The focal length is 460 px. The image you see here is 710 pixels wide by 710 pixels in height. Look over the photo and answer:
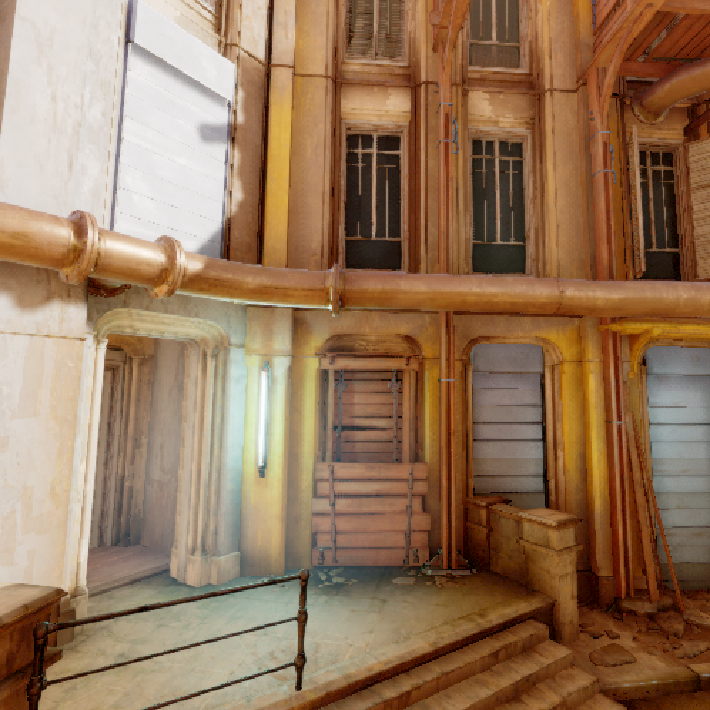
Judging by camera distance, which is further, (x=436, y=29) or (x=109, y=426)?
(x=109, y=426)

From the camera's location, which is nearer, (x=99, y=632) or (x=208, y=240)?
(x=99, y=632)

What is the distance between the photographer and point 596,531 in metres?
6.92

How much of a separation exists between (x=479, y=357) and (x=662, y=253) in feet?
13.6

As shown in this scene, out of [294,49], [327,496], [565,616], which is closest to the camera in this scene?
[565,616]

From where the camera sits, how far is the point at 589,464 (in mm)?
7080

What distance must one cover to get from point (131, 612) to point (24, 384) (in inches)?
97.7

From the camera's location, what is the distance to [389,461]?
23.8ft

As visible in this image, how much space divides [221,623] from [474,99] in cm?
873

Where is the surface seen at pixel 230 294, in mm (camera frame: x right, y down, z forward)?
(-1566, -784, 5820)

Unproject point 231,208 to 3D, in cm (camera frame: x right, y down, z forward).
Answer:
(-182, -219, 677)

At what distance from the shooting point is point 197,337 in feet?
21.7

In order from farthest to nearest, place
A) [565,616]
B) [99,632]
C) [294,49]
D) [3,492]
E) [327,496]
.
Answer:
1. [294,49]
2. [327,496]
3. [565,616]
4. [99,632]
5. [3,492]

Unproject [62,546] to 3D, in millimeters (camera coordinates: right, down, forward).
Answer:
(-2930, 1909, 4826)

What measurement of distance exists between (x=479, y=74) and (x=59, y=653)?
952 cm

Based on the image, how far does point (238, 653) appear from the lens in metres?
4.79

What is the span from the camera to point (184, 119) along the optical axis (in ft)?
20.5

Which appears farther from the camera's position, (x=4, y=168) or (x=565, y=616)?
(x=565, y=616)

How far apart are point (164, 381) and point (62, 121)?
418 centimetres

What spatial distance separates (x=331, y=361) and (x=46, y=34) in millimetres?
5074

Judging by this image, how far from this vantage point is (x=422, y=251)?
743 cm

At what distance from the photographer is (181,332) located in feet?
21.0

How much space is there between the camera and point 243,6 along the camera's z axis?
7057 millimetres
